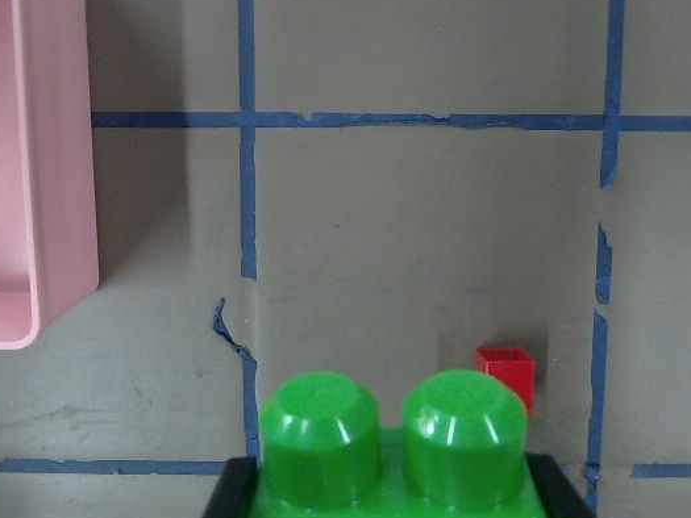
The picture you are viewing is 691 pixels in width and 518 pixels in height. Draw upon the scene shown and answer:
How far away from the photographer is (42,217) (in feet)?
1.033

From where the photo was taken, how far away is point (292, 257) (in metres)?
0.409

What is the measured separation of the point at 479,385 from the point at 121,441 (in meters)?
0.353

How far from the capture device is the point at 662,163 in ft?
1.320

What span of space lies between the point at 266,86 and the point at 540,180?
189 mm

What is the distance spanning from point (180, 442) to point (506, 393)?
1.107 feet

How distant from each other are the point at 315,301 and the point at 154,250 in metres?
0.112

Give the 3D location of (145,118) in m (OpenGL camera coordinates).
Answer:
(-0.129, 0.091, -0.397)

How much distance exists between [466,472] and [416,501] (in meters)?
0.014

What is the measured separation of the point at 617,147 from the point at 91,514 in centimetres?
44.0

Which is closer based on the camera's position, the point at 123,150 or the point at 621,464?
the point at 123,150

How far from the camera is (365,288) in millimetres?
412

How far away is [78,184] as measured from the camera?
370 mm

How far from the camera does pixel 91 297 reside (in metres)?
0.411

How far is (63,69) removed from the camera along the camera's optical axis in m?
0.348

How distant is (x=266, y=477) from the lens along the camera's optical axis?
0.141 metres

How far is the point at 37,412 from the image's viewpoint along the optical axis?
42.1 cm

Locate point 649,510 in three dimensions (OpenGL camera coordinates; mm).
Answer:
(216, -180, -434)

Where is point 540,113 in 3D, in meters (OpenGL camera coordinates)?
(0.126, 0.094, -0.398)

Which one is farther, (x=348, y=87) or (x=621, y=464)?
(x=621, y=464)
